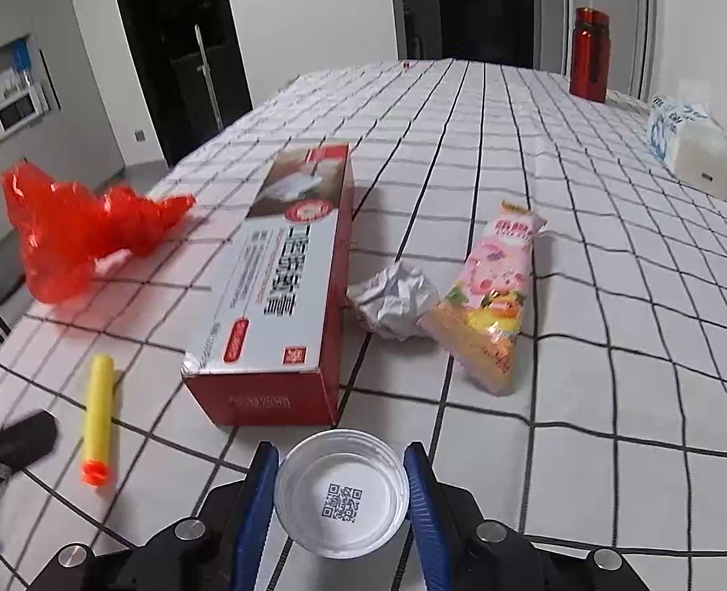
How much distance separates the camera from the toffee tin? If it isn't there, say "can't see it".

can't see it

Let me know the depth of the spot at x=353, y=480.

It's roughly 113 mm from the lens.

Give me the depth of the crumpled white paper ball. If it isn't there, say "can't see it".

The camera is 165 mm from the crumpled white paper ball.

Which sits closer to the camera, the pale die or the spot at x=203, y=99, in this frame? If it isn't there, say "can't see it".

can't see it

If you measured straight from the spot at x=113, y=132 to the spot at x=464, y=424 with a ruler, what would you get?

I'd say 3326 mm.

